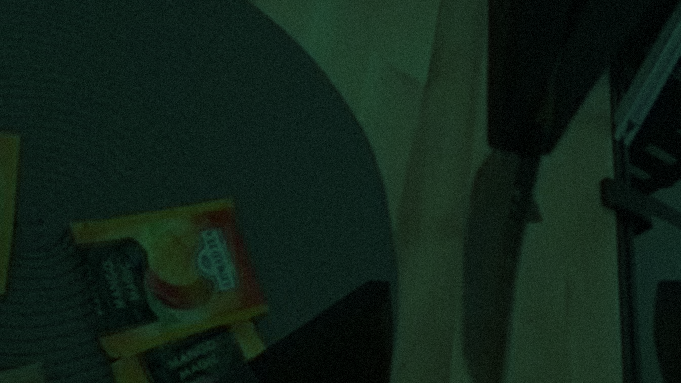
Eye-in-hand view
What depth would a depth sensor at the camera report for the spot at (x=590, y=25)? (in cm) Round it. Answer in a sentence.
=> From where the picture was taken, the spot at (x=590, y=25) is about 10 cm away.
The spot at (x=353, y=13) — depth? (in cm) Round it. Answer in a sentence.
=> The camera is separated from the spot at (x=353, y=13) by 47 cm.
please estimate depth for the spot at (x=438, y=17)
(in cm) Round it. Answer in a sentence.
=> The scene depth at the spot at (x=438, y=17) is 52 cm.
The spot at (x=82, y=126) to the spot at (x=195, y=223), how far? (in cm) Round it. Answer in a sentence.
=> In the real scene, the spot at (x=82, y=126) and the spot at (x=195, y=223) are separated by 7 cm, point to point.
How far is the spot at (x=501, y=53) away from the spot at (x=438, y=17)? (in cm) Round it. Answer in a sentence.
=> Taking depth into account, the spot at (x=501, y=53) and the spot at (x=438, y=17) are 43 cm apart.
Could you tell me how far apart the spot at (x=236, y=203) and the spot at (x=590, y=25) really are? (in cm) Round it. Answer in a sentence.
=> The segment joining the spot at (x=236, y=203) and the spot at (x=590, y=25) has a length of 28 cm.
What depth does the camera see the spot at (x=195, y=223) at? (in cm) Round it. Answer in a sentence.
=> The estimated depth of the spot at (x=195, y=223) from the camera is 35 cm.
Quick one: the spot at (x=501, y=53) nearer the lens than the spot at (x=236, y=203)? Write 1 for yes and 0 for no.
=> 1
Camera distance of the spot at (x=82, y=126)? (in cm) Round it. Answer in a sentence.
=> Along the camera's viewing axis, the spot at (x=82, y=126) is 35 cm out.
